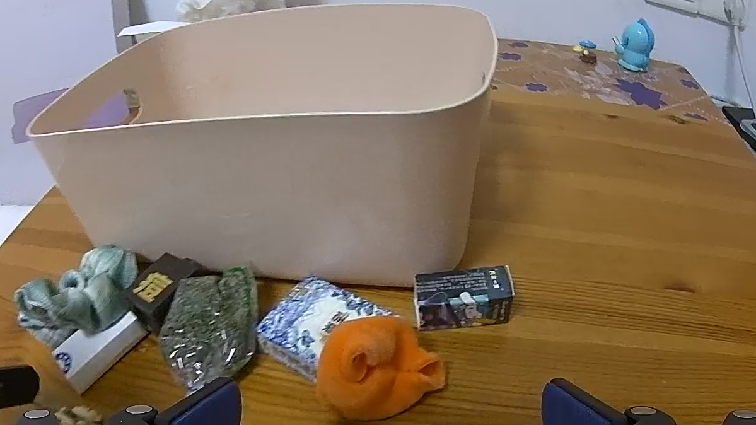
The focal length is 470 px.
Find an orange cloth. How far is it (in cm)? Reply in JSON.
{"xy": [374, 370], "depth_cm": 20.1}
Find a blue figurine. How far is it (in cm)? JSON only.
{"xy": [633, 48], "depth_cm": 50.3}
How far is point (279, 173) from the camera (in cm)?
20.7
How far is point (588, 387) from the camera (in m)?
0.22
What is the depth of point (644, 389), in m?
0.22
